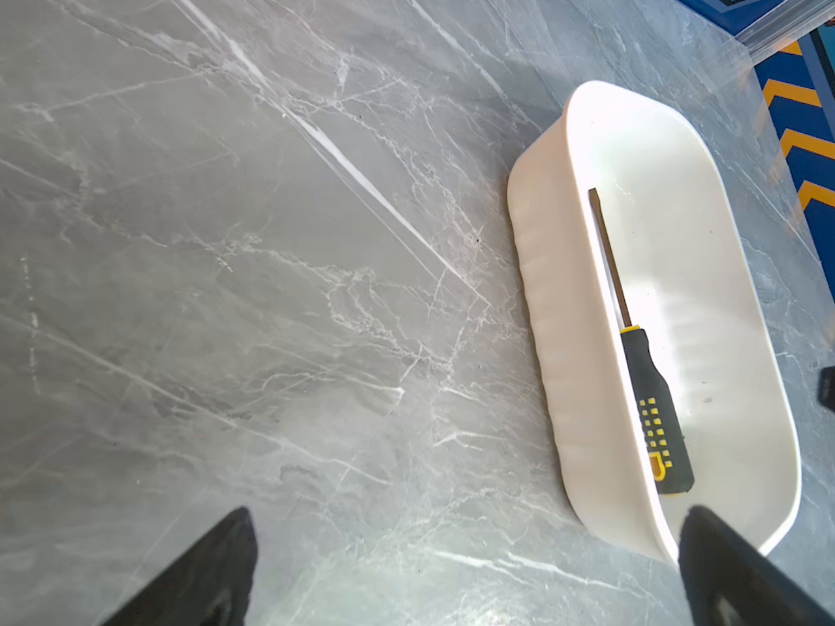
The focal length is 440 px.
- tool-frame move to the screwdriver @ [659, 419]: right: 11.2 cm / down: 9.6 cm / forward: 13.6 cm
